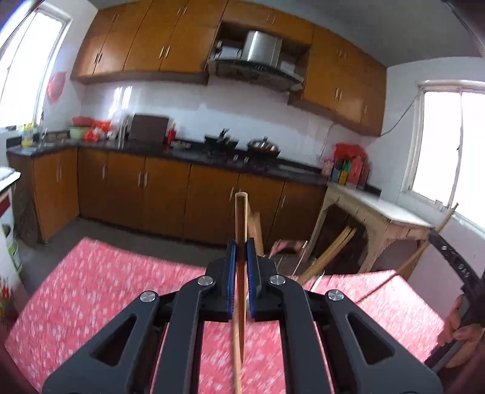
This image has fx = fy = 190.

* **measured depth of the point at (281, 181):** 149 centimeters
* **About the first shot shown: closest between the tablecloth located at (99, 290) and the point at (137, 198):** the tablecloth located at (99, 290)
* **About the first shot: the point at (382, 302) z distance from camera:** 41 centimeters
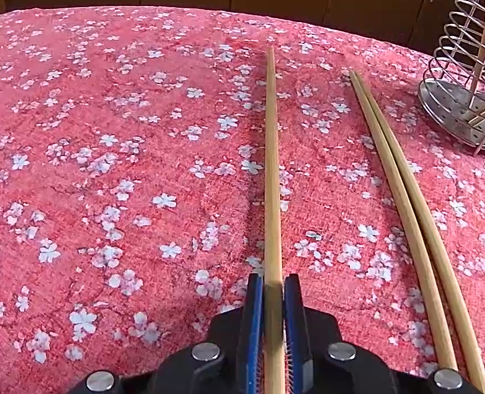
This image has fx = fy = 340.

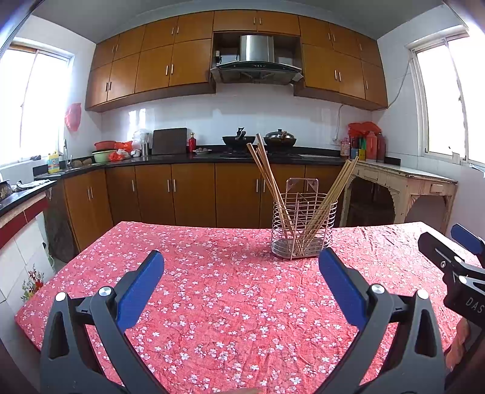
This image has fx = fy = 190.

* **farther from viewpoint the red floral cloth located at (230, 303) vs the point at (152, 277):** the red floral cloth located at (230, 303)
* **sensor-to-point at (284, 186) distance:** 154 centimeters
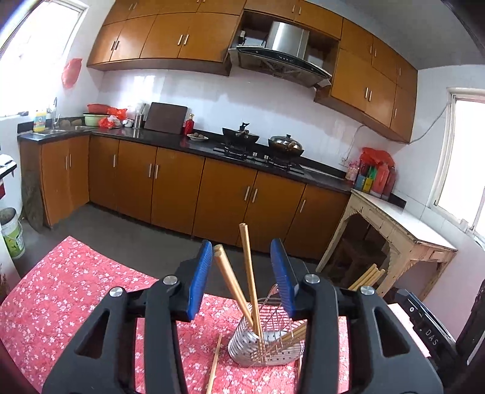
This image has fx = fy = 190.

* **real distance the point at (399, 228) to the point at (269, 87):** 161 centimeters
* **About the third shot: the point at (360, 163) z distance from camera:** 123 centimeters
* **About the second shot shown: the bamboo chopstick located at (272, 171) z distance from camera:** 17 centimeters
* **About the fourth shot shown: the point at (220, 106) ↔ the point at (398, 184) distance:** 205 centimeters
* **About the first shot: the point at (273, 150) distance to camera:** 159 centimeters
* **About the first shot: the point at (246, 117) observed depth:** 183 centimeters
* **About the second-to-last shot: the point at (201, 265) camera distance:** 37 centimeters
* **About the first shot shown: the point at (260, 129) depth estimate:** 188 centimeters
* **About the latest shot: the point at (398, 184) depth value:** 151 centimeters
